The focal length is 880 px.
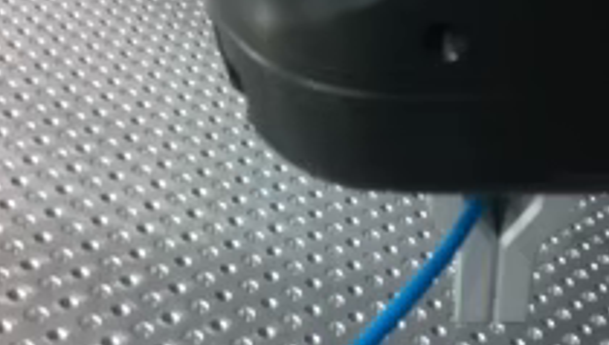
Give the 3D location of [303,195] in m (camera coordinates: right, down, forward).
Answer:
(-0.001, 0.013, 0.482)

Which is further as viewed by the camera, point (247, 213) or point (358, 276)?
point (247, 213)

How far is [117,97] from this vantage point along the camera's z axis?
0.53 m

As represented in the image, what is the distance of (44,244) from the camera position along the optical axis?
40.4 cm

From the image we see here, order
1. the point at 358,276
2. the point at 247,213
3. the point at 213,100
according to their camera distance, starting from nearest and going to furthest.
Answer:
1. the point at 358,276
2. the point at 247,213
3. the point at 213,100

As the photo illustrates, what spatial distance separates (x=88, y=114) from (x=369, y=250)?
17.4 cm

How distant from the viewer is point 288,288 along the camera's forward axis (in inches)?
16.15

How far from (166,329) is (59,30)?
0.929 ft

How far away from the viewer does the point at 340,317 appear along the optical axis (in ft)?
1.31

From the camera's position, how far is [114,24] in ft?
2.02

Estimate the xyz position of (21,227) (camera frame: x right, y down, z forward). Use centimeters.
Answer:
(-12.3, 2.5, 41.0)

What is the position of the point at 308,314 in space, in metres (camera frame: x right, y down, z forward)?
(0.002, 0.064, 0.396)

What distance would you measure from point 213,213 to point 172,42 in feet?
0.65

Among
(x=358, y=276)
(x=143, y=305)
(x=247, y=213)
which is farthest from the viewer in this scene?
(x=247, y=213)

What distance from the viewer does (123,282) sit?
15.54 inches

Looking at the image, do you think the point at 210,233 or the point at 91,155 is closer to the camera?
the point at 210,233

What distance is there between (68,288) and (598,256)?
289 mm

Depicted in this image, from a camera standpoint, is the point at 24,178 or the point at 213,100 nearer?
the point at 24,178

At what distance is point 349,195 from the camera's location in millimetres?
492

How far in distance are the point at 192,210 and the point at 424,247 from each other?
120 mm

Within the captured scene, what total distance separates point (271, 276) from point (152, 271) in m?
0.05

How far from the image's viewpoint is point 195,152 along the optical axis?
0.50 m

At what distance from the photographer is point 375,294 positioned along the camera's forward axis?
1.371ft
